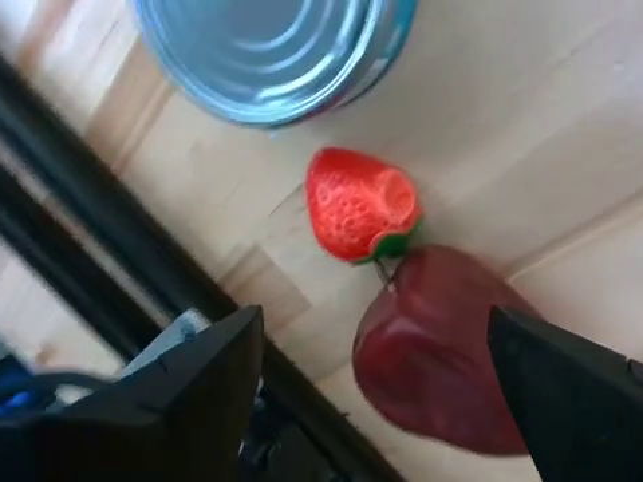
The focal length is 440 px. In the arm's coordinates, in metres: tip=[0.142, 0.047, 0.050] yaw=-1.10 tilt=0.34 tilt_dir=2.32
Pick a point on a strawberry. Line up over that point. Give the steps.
Strawberry: pixel (359, 192)
Where the gripper would land: (419, 229)
Gap right in the image ≈ -0.020 m
Gap up in the image ≈ 0.015 m
Image right, in the arm's axes = (cos(yaw), sin(yaw)) = (cos(-1.10), sin(-1.10)) = (0.454, -0.891)
Image up, in the arm's axes = (-sin(yaw), cos(yaw)) = (0.891, 0.454)
Move = gap right × image right + gap up × image up = -0.020 × (0.454, -0.891) + 0.015 × (0.891, 0.454) = (0.004, 0.025) m
New position = tip + move = (0.142, 0.047) + (0.004, 0.025) = (0.146, 0.072) m
Length of the move = √(0.004² + 0.025²) = 0.025 m
Lined up already (within 0.02 m)? 0.025 ≥ 0.02, so no
